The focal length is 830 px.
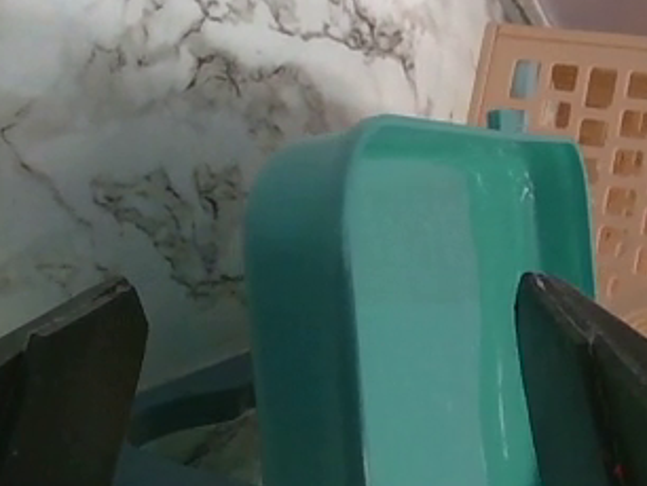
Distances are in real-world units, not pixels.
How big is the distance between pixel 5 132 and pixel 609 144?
1.061 ft

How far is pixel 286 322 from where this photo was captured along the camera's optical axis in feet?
0.476

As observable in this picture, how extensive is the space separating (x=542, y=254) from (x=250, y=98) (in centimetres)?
13.1

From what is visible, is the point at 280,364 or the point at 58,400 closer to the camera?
the point at 58,400

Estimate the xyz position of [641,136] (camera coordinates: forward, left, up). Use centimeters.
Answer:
(41.5, -16.4, 5.5)

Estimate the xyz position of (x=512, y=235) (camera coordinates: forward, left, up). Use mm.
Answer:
(295, -68, 3)

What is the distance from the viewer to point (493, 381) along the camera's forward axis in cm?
27.7

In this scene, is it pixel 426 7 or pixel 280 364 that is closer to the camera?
pixel 280 364

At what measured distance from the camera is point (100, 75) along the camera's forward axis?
0.203m

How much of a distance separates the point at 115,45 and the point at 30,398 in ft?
0.413

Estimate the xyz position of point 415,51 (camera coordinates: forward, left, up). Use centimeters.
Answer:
(37.2, -4.2, 8.7)

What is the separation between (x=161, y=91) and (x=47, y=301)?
63 mm

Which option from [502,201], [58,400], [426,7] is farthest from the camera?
[426,7]

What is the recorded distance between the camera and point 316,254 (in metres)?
0.139

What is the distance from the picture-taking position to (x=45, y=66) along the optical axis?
188 millimetres

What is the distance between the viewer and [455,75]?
0.423 m

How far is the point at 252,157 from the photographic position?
0.270 m

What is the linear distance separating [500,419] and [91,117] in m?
0.165

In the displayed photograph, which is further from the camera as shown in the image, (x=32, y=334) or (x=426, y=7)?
(x=426, y=7)

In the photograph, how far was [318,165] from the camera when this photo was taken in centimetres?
14.4

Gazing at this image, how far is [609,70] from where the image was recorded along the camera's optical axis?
1.389 feet

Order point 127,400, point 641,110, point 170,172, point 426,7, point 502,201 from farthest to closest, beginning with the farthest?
point 641,110 → point 426,7 → point 502,201 → point 170,172 → point 127,400

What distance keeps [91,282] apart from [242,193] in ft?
0.222
